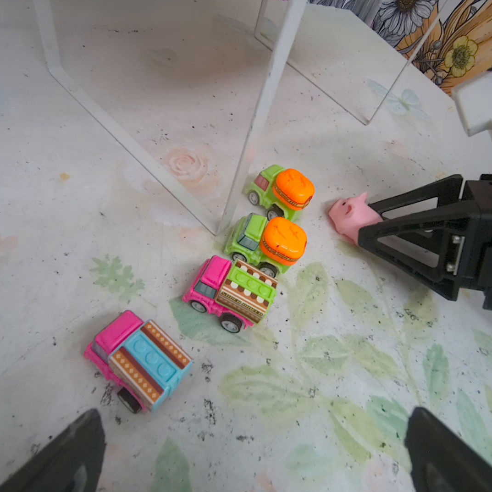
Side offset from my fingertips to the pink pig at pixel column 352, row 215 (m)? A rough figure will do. Just about 0.08 m to the right.
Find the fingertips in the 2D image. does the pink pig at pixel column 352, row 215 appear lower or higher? The pink pig at pixel column 352, row 215 is higher in the 2D image.
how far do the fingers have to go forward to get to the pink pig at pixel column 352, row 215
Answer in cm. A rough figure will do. 18 cm along the approach axis.
